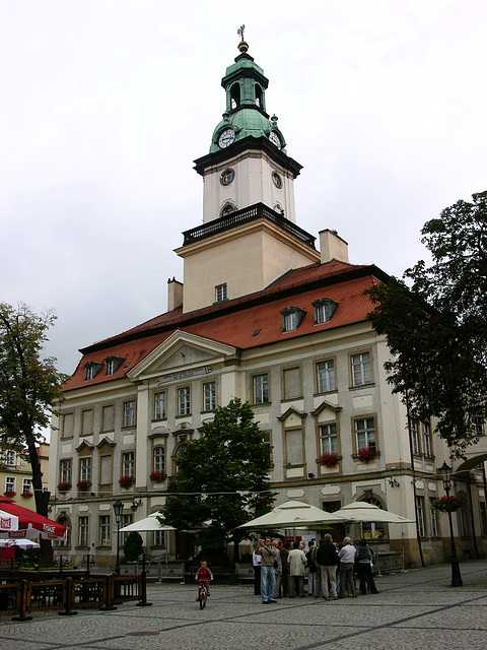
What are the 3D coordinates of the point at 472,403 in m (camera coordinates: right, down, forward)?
(7.00, 2.41, 21.33)

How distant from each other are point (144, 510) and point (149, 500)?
630 millimetres

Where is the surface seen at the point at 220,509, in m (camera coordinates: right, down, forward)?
(-0.87, 7.02, 26.58)

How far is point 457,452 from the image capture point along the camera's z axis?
72.8 feet

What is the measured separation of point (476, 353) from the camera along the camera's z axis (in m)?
20.2

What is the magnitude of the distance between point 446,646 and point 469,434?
42.2 feet

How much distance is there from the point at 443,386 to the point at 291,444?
13809mm

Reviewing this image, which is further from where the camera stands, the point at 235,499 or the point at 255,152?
the point at 255,152

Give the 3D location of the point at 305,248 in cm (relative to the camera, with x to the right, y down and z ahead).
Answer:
(420, -515, 4688)

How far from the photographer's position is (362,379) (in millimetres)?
32375

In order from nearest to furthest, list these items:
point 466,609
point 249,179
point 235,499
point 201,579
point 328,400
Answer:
point 466,609
point 201,579
point 235,499
point 328,400
point 249,179

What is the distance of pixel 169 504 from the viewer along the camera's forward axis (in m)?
28.0

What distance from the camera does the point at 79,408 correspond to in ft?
146

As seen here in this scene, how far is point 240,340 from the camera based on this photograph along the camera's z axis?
37.6 m

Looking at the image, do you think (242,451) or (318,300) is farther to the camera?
(318,300)

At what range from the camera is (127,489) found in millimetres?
39562

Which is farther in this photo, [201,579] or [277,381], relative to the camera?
[277,381]

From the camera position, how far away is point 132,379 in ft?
134

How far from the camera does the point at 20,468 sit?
59.9m

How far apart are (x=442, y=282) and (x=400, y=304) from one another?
4.60 ft

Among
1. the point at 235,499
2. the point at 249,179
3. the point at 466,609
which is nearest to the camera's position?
the point at 466,609

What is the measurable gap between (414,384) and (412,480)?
9826mm

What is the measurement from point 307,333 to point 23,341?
526 inches
